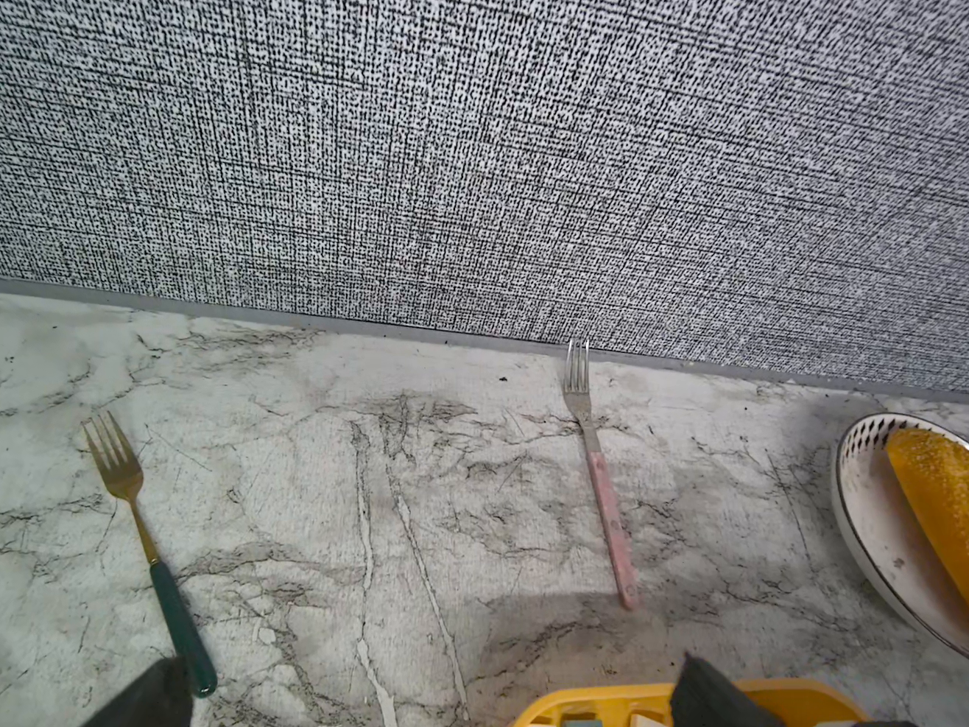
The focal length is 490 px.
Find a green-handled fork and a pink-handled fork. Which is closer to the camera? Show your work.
Green-handled fork: at (118, 461), depth ≈ 34.5 cm
Pink-handled fork: at (579, 350), depth ≈ 46.1 cm
Comparison: 34.5 < 46.1
Closer: green-handled fork
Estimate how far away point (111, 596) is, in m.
0.309
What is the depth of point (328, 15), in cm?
28.9
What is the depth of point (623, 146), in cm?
34.9
